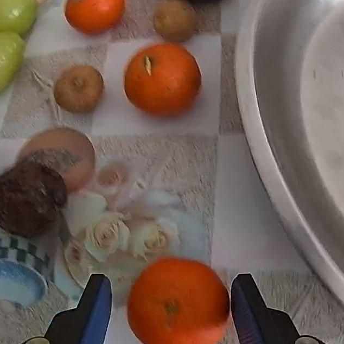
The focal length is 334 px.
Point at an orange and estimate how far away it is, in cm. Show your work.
Position in the image: (178, 307)
Endpoints: (126, 307), (229, 307)
Size in the image = 229 − 126 = 103 px
Physical size ≈ 3.6 cm
Distance from the camera = focal length × physical size ÷ size in the image = 334 × 3.6 ÷ 103 = 11.7 cm
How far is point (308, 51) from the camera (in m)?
0.144
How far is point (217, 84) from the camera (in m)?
0.155
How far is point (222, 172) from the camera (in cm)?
14.5
